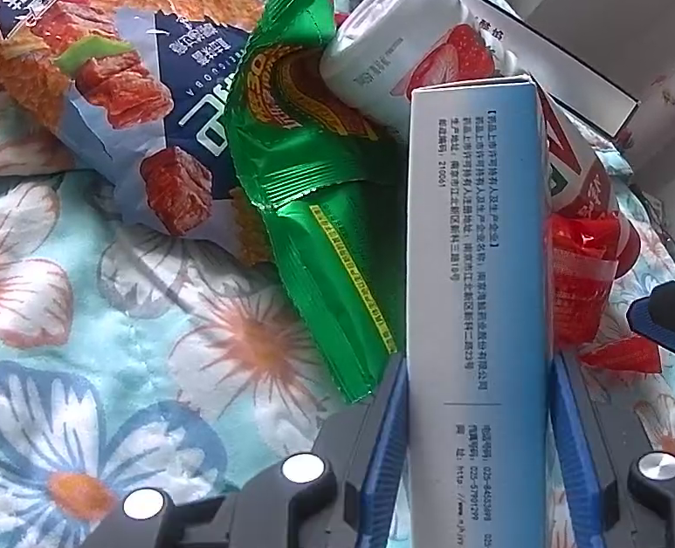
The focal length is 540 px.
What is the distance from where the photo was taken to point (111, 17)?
0.566 ft

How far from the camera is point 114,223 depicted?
0.535 ft

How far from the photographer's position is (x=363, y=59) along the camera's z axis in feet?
0.606

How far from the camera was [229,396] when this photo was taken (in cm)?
15.1

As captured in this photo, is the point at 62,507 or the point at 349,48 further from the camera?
the point at 349,48

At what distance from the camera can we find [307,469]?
77mm

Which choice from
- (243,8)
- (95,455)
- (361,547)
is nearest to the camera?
(361,547)

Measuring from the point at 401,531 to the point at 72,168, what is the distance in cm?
15.4

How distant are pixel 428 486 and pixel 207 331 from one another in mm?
86

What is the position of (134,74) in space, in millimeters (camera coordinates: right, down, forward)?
(-75, -66, 169)

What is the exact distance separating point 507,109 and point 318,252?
0.087 m

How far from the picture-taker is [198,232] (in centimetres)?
17.1

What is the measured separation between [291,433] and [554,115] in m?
0.169

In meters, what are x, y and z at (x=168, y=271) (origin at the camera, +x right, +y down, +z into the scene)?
(-0.054, 0.000, 0.164)

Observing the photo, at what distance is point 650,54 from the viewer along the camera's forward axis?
153.0 centimetres

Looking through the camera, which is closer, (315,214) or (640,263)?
(315,214)

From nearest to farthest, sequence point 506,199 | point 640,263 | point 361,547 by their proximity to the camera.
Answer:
1. point 361,547
2. point 506,199
3. point 640,263

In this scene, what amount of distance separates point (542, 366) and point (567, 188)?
0.153m

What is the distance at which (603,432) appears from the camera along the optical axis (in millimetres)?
79

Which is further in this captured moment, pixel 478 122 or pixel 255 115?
pixel 255 115

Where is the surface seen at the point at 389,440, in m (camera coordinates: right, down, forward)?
(0.008, 0.028, 0.088)

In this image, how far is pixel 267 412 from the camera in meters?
0.153
